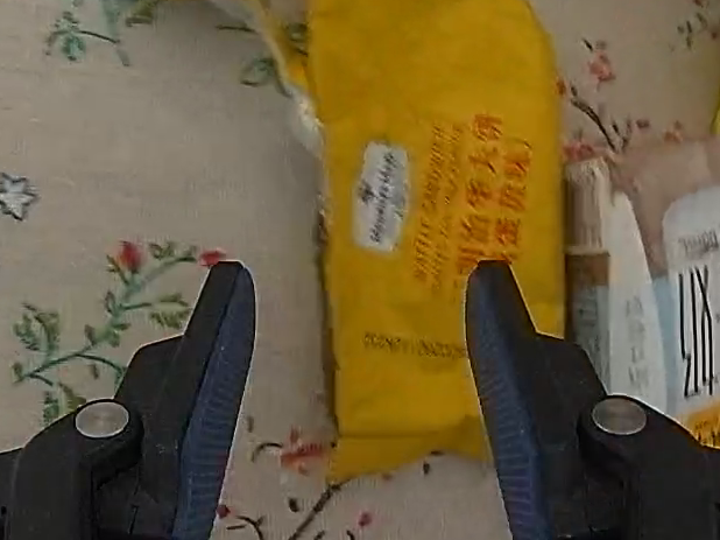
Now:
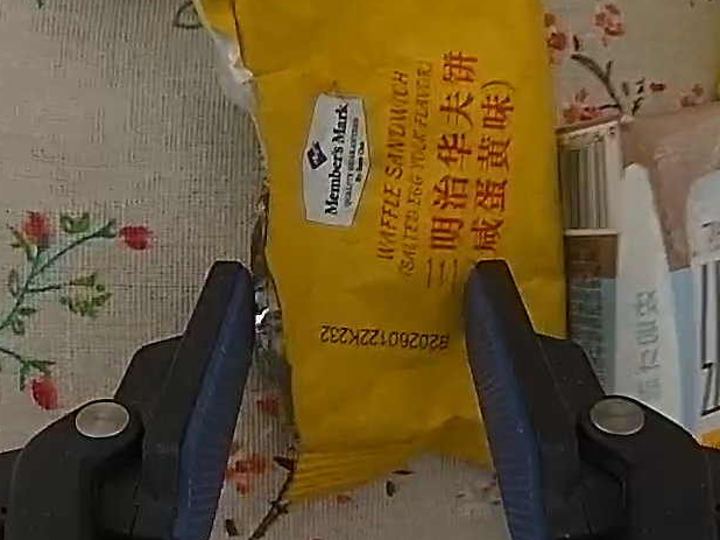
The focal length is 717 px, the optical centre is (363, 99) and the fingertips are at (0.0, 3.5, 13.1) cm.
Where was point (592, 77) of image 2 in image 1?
[587, 118]
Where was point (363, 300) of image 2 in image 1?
[400, 314]
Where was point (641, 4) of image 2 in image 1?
[628, 53]
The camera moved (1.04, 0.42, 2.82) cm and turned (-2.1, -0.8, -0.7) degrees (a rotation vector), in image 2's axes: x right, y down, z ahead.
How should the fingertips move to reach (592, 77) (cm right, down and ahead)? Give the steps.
In image 1: (587, 118)
Lens distortion: too large to triangulate
Depth by eye ~ 15.7 cm
Right of the camera ~ 5.2 cm
Down from the camera ~ -0.5 cm
Offset = (right, down, depth) - fingertips = (5.2, -0.5, 15.7) - (0.0, 3.5, 13.1) = (5.2, -4.0, 2.6) cm
Is that point where the fingertips would close? no
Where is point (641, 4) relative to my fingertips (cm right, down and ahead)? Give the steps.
In image 1: (628, 53)
Lens distortion: too large to triangulate
Depth by eye ~ 16.5 cm
Right of the camera ~ 6.8 cm
Down from the camera ~ -2.3 cm
Offset = (right, down, depth) - fingertips = (6.8, -2.3, 16.5) - (0.0, 3.5, 13.1) = (6.8, -5.8, 3.4) cm
Is that point where the fingertips would close? no
